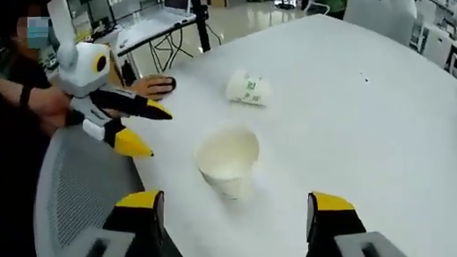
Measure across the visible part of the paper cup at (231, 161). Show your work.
True size ~ 6.6 cm
Edge pixels: (194, 156), (253, 165)
Apparent size = sqrt((253 - 194)**2 + (165 - 156)**2) = 60 px
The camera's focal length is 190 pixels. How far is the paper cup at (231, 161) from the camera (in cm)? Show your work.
Distance = focal length * true size / apparent size = 190 * 6.6 / 60 = 20.9 cm
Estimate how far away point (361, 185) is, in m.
0.236
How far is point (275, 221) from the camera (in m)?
0.224
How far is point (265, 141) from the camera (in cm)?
33.8
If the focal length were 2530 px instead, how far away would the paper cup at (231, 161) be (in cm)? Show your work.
Distance = focal length * true size / apparent size = 2530 * 6.6 / 60 = 278.3 cm
